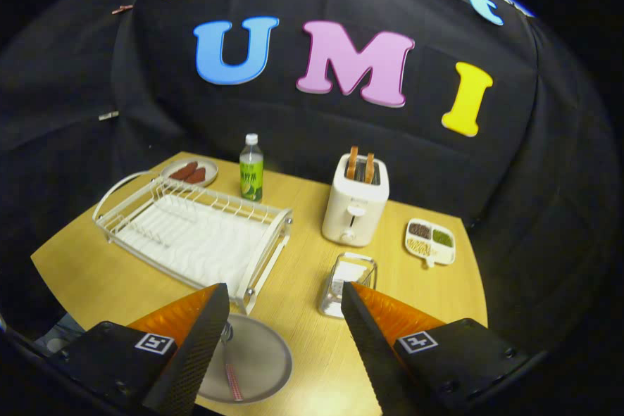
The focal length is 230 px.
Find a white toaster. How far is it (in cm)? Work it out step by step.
Position in the image: (357, 198)
Endpoints: (329, 193), (384, 206)
Span in the image = √((384 − 329)² + (206 − 193)²) = 57 px
Real span ≈ 11.9 cm
Depth = focal length × real span ÷ span in the image = 230 × 11.9 ÷ 57 = 48.0 cm
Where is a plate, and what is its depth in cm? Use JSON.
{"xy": [260, 357], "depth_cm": 27.3}
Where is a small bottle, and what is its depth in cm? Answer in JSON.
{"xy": [251, 156], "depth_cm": 54.8}
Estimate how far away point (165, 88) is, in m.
0.751
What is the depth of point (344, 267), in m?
0.439
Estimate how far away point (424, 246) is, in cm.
49.9
